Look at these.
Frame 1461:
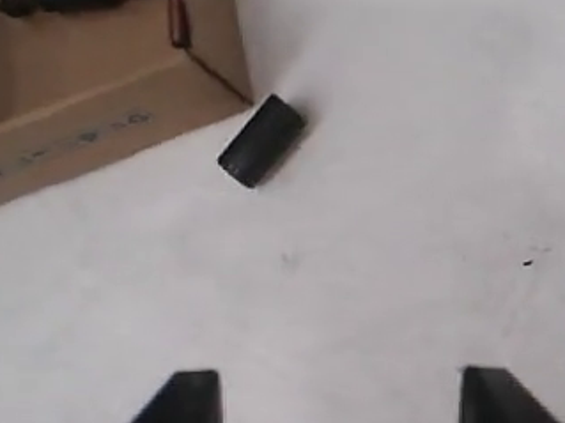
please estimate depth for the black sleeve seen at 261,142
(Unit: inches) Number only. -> 12
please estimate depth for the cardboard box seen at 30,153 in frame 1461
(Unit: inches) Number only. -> 13
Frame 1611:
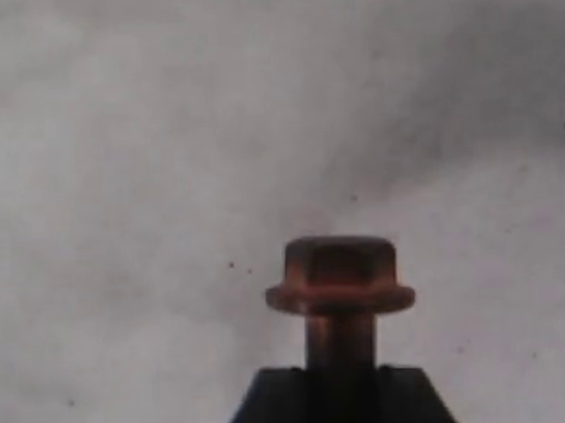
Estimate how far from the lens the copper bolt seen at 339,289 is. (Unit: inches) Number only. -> 4
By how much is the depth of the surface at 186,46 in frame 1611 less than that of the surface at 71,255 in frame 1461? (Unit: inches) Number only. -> 8
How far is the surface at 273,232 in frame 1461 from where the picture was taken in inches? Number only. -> 13
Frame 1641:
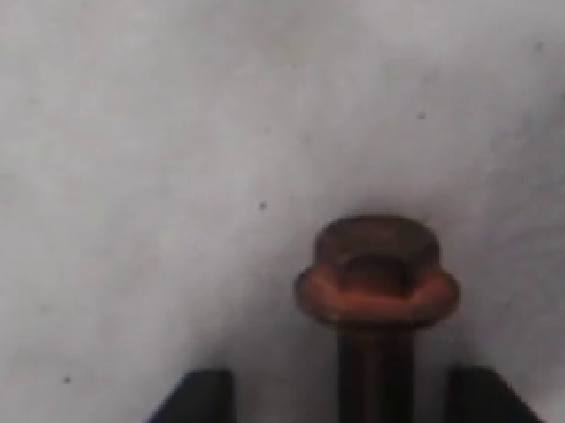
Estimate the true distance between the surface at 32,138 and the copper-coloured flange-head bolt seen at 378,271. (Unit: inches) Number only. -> 2
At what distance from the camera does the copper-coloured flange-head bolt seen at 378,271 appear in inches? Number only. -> 4
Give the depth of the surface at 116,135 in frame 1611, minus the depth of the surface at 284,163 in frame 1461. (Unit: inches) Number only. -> -7
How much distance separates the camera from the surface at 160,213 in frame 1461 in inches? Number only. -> 13
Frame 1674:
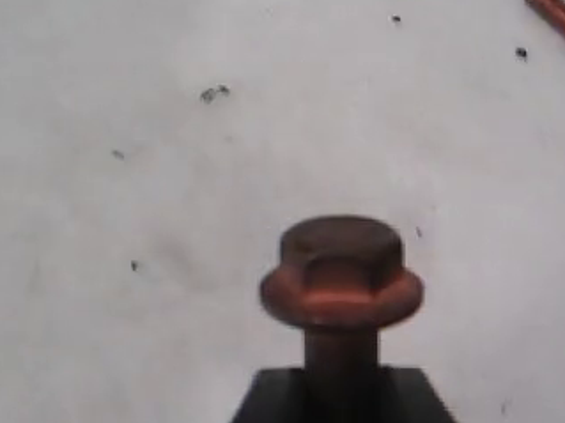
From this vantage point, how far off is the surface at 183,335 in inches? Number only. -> 12
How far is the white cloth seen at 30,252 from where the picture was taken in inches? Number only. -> 12
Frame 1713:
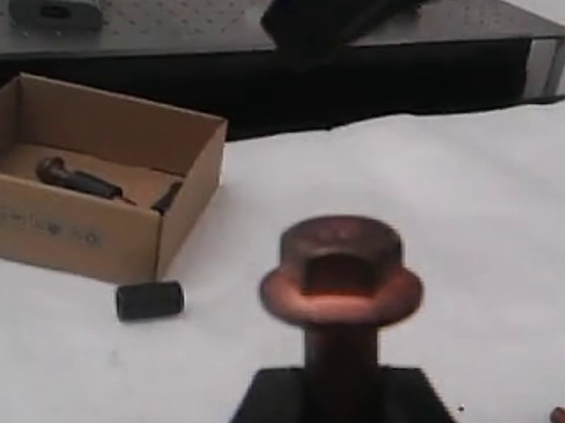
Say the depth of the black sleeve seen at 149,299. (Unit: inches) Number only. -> 18
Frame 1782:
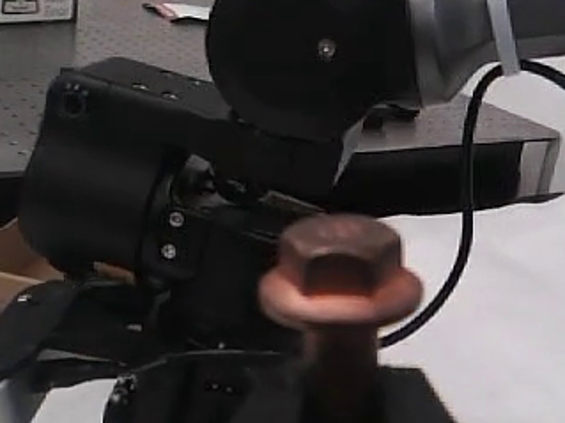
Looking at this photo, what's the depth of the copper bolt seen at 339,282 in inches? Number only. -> 4
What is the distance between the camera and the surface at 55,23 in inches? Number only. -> 45
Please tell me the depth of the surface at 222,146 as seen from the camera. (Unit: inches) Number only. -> 11
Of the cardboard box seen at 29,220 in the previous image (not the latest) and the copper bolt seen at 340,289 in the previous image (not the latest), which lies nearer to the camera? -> copper bolt
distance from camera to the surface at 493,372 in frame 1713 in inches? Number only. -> 18
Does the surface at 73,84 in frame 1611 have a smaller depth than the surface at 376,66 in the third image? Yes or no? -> no
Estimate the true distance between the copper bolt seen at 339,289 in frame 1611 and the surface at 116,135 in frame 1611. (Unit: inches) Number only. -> 2
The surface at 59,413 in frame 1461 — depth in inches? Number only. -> 13
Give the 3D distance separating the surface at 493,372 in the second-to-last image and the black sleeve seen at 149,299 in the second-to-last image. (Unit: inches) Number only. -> 7
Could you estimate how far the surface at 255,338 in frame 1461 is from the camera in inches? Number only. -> 12
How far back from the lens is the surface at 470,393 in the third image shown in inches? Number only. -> 4
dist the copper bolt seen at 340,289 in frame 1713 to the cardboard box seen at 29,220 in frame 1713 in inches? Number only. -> 16
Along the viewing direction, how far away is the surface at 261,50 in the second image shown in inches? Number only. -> 6
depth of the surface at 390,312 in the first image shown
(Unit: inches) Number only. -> 12
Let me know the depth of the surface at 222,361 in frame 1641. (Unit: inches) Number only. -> 5
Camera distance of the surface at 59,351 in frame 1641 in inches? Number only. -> 5
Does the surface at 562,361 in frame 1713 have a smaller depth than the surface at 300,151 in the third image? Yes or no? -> no
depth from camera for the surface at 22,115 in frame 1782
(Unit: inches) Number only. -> 30
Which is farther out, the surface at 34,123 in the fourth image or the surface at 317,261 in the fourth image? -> surface at 34,123 in the fourth image
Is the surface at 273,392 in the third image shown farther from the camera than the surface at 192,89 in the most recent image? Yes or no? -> no
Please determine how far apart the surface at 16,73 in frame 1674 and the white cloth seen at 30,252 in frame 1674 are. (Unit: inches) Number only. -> 3
